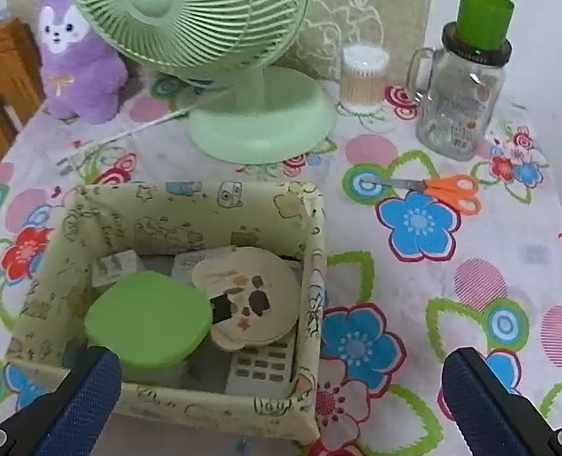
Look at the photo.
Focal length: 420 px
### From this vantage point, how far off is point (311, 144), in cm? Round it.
Approximately 45 cm.

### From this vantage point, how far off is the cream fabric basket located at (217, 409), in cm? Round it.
Approximately 20 cm.

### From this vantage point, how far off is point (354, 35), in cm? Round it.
Approximately 48 cm.

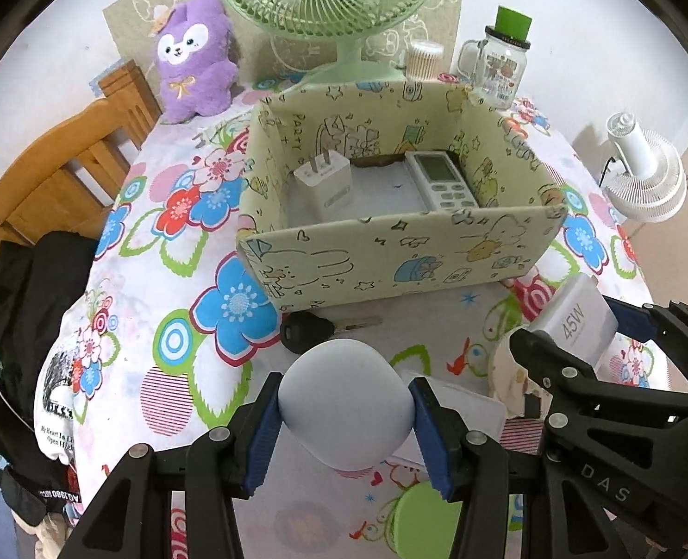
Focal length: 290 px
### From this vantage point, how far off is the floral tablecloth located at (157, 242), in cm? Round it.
Approximately 25 cm.

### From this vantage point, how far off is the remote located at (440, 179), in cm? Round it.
Approximately 23 cm.

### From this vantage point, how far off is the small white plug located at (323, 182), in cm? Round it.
Approximately 20 cm.

